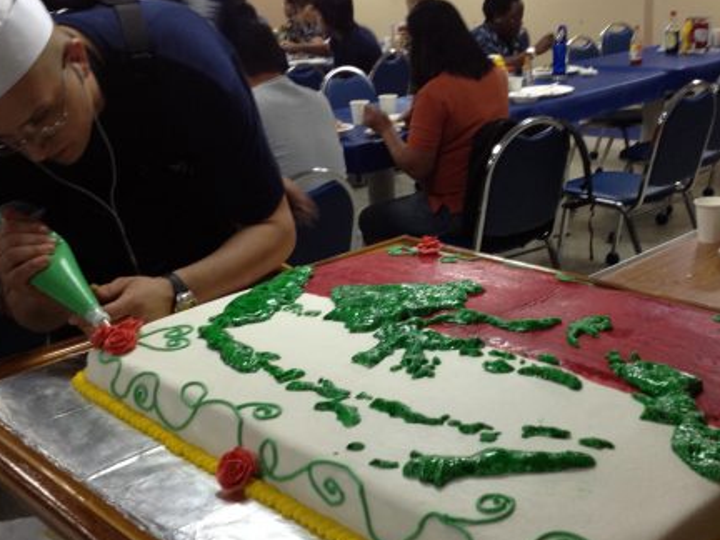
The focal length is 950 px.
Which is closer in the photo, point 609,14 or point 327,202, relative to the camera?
point 327,202

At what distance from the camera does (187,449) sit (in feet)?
3.54

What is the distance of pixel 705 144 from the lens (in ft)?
11.5

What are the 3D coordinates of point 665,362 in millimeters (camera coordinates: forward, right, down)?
(1087, 350, 106)

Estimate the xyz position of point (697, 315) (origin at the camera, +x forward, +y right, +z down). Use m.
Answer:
(1.23, 0.44, 0.06)

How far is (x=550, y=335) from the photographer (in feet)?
3.88

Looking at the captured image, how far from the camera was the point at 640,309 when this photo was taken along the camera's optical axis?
126cm

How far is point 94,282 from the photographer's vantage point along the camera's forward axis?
1.60 metres

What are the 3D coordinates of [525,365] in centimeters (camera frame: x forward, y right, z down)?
(108, 19, 11)

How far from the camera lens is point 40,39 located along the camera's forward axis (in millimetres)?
1251

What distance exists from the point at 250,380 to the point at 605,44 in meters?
5.82

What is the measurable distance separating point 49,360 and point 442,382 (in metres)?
0.61

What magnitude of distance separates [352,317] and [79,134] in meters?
0.46

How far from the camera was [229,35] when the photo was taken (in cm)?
296

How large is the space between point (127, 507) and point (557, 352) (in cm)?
51

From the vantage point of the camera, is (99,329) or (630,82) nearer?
(99,329)

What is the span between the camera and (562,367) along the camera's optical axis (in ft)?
3.55

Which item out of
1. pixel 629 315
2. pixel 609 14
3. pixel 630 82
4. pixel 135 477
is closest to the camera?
pixel 135 477

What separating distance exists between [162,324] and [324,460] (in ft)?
1.56

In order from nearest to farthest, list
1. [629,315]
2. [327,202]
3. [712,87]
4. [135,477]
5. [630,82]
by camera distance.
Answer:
[135,477]
[629,315]
[327,202]
[712,87]
[630,82]

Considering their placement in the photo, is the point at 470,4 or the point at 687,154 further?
the point at 470,4

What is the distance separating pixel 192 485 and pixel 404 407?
0.24 m

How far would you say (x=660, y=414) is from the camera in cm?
95
